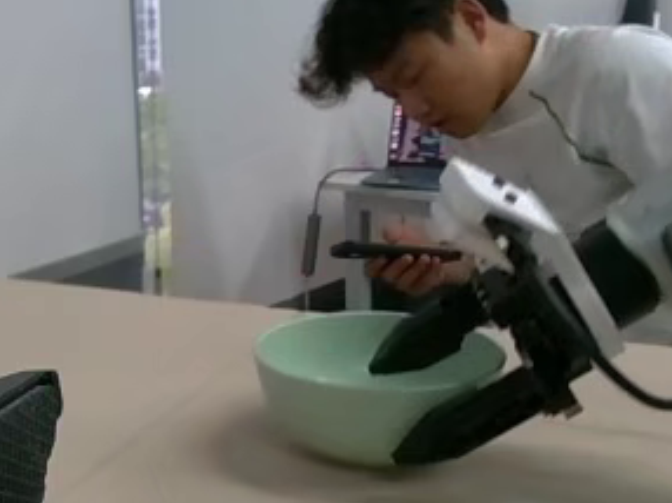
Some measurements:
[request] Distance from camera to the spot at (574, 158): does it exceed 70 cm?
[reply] yes
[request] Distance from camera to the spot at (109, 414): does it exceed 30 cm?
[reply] yes
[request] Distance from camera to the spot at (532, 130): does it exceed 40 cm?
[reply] yes
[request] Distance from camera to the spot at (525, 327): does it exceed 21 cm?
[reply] yes
